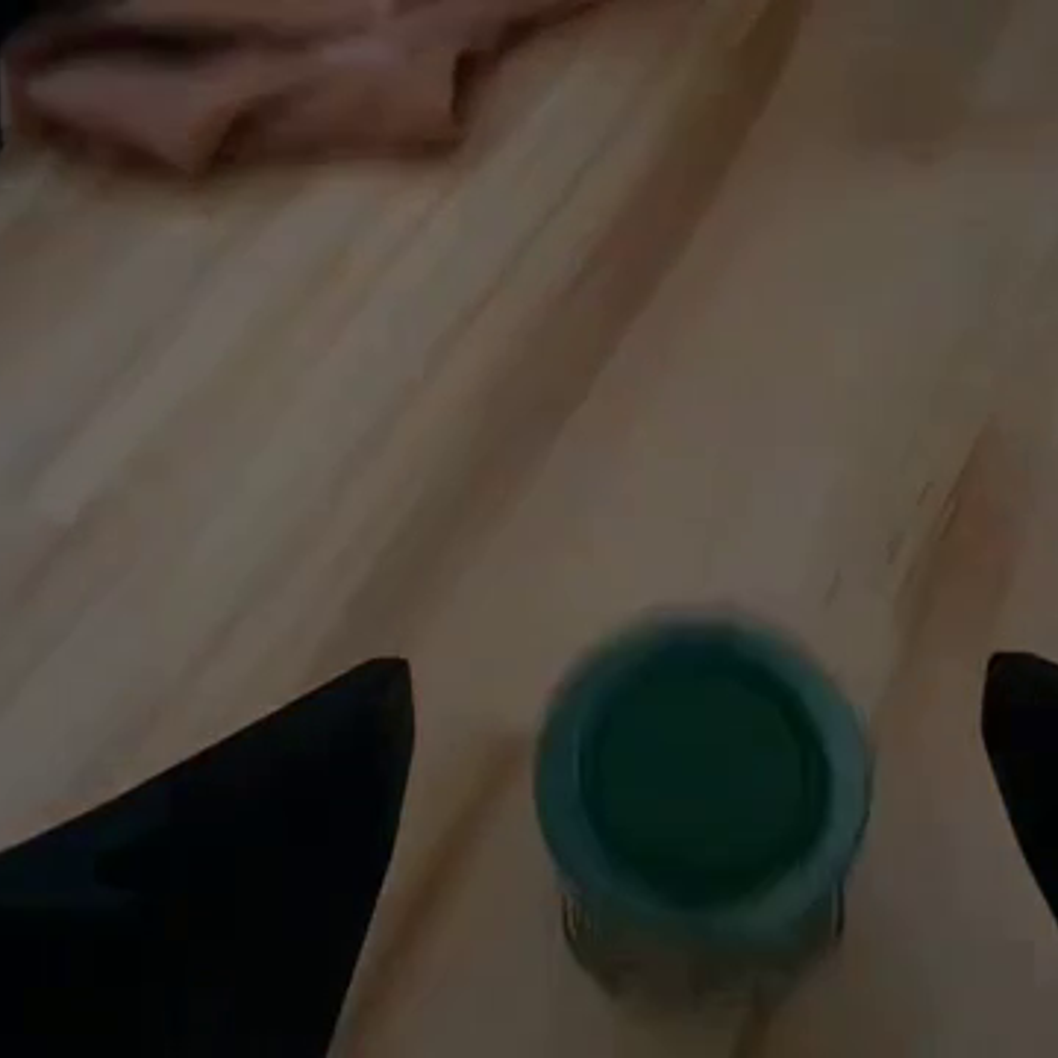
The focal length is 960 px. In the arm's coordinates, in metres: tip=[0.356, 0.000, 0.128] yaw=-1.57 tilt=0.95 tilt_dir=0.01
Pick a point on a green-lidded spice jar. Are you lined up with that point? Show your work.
Green-lidded spice jar: pixel (706, 780)
Going straight down, the gripper lands at: (697, 773)
Gap right in the picture ≈ 0.001 m
Gap up in the picture ≈ -0.001 m
Picture right, in the arm's axes = (cos(yaw), sin(yaw)) = (cos(-1.57), sin(-1.57)) = (0.001, -1.000)
Picture up, in the arm's axes = (-sin(yaw), cos(yaw)) = (1.000, 0.001)
Move = gap right × picture right + gap up × picture up = 0.001 × (0.001, -1.000) + (-0.001) × (1.000, 0.001) = (-0.001, -0.001) m
Target = tip + move = (0.356, 0.000) + (-0.001, -0.001) = (0.355, -0.001) m
Distance to move = √((-0.001)² + (-0.001)²) = 0.001 m
Lined up (within 0.02 m)? 0.001 < 0.02, so yes
